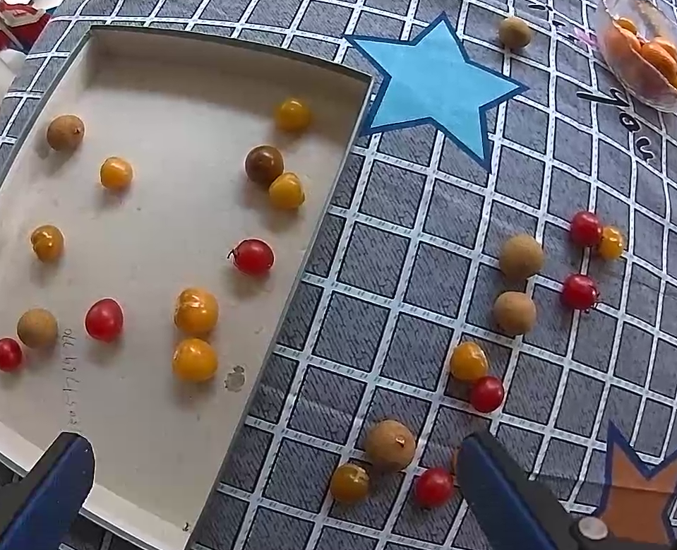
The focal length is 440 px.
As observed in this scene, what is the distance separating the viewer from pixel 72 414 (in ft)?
0.698

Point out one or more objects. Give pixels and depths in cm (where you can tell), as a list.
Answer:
- tray (158,114): 25.6 cm
- glass bowl (652,58)
- counter (426,538): 21.3 cm
- cloth (391,255): 24.6 cm

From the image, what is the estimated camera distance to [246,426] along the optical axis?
0.222 metres

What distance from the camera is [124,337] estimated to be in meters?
0.224

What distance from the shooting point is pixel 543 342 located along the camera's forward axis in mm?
240

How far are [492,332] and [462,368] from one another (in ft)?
0.113

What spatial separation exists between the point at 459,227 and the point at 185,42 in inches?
8.19

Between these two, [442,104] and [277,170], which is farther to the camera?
[442,104]

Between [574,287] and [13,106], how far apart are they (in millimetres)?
421

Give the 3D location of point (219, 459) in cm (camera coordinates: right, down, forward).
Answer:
(-6.3, 10.1, 21.5)

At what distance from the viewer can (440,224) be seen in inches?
9.85

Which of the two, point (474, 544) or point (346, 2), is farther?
point (346, 2)

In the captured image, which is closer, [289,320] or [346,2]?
[289,320]

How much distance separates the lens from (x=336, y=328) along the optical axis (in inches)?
9.31

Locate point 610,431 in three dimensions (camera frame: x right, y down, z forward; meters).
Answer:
(0.183, 0.095, 0.232)

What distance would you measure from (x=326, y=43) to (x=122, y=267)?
0.667ft

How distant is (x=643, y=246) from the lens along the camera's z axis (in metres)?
0.258

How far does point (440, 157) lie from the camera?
26.0cm
